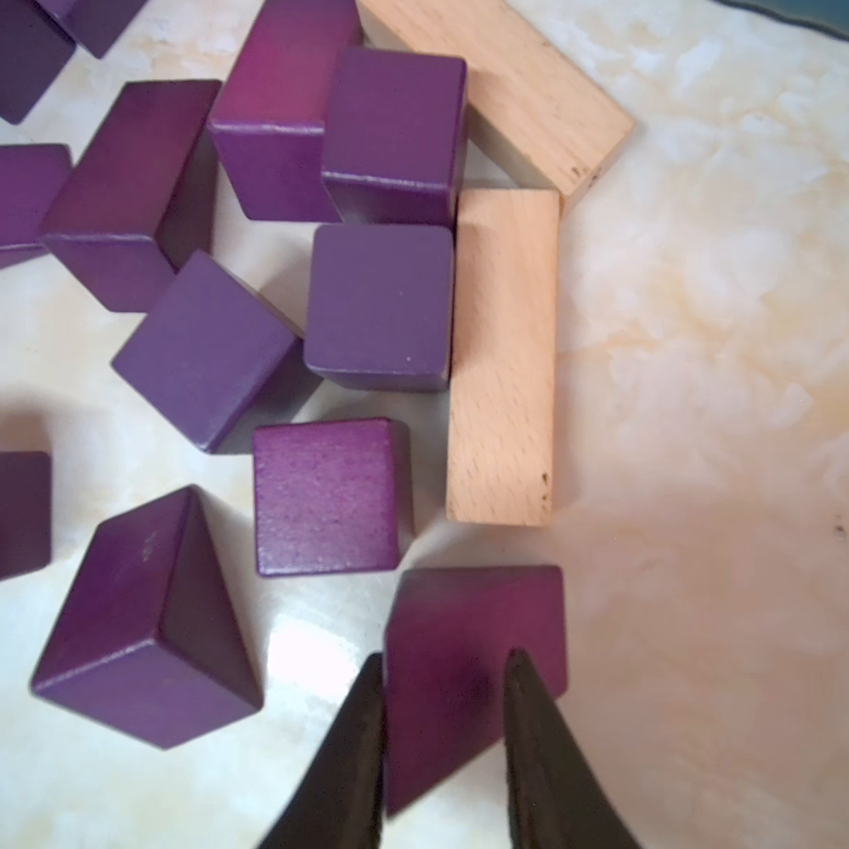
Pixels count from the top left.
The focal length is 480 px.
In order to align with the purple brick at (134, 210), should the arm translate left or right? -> left
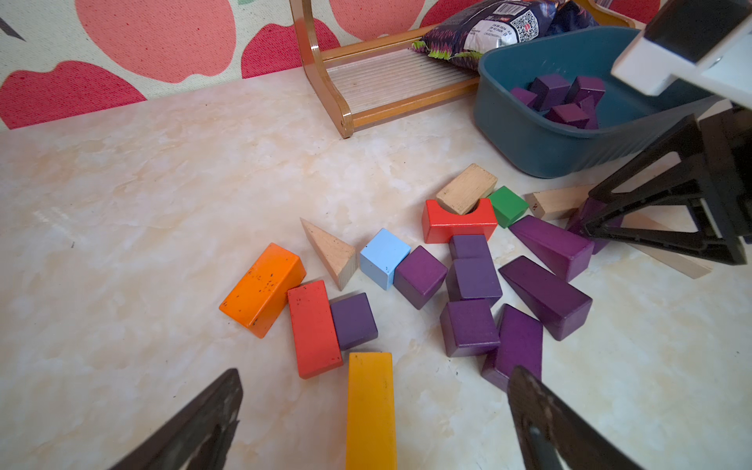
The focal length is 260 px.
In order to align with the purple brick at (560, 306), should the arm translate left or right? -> right
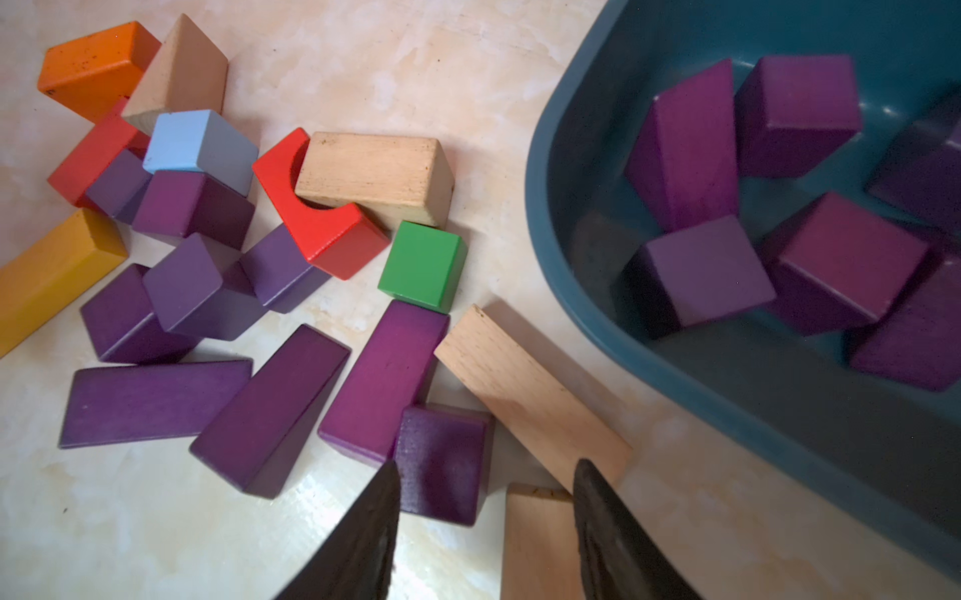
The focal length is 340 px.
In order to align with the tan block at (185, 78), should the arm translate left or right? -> left
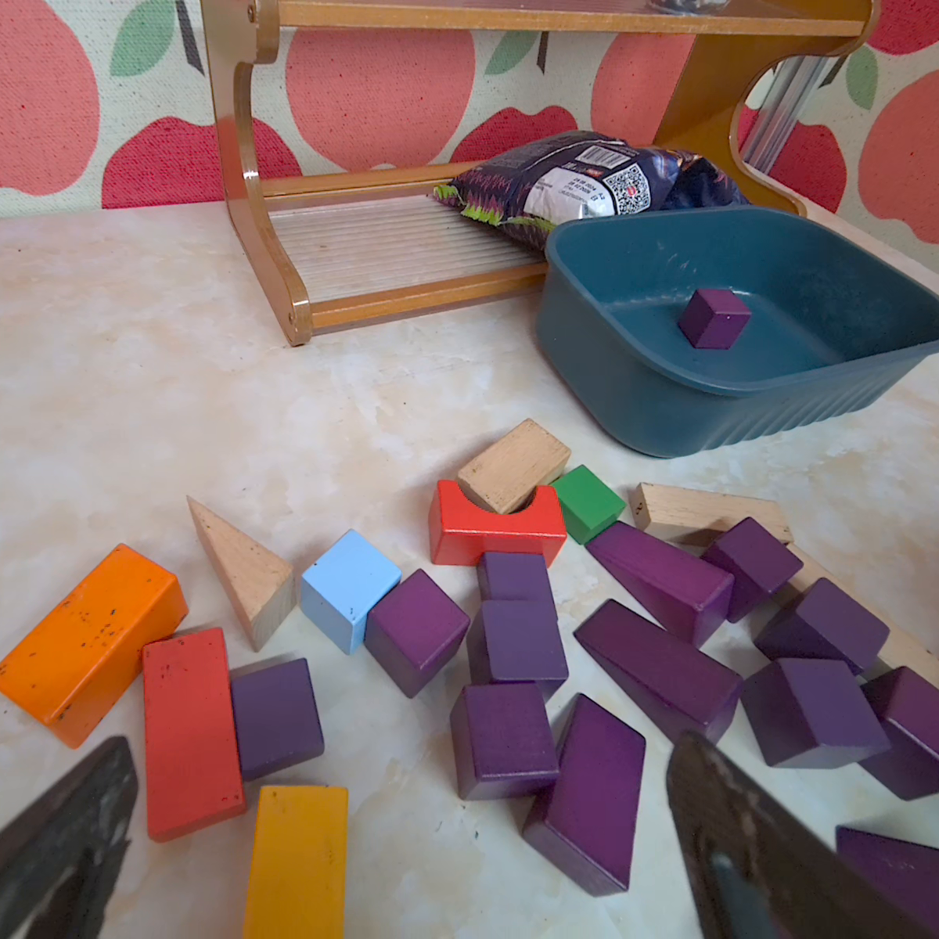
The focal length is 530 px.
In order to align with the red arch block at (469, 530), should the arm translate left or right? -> right
